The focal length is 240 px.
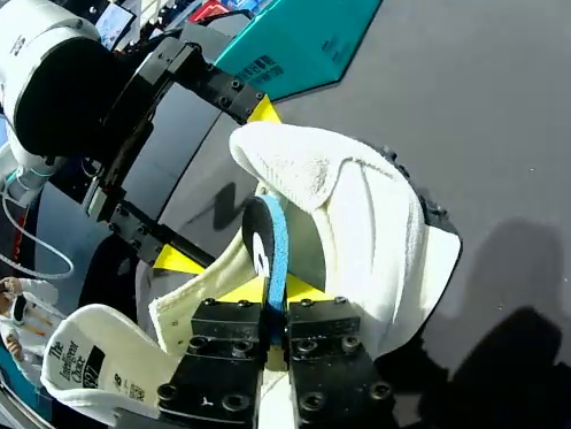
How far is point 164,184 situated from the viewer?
2.24 meters

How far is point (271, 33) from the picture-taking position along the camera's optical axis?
26.0cm

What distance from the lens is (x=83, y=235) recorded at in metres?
1.81

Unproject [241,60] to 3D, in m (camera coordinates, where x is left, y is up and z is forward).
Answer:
(0.073, 0.260, 0.350)

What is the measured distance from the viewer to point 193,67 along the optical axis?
121 mm

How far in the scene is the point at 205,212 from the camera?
17.95 inches

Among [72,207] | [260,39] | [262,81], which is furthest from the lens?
[72,207]

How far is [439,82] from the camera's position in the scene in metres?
0.17

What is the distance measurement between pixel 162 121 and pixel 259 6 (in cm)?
569.8

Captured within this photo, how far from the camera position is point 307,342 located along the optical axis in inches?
2.66

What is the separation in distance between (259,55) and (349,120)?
19.5 centimetres

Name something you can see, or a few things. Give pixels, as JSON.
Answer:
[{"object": "insole", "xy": [272, 232]}]

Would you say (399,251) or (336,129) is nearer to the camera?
(399,251)

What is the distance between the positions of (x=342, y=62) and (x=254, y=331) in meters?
0.35

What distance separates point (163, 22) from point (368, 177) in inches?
287.16

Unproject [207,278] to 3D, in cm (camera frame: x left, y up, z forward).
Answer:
(4.1, -3.5, 12.1)

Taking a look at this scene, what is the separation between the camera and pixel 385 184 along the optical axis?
86mm

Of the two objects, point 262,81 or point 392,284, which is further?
point 262,81
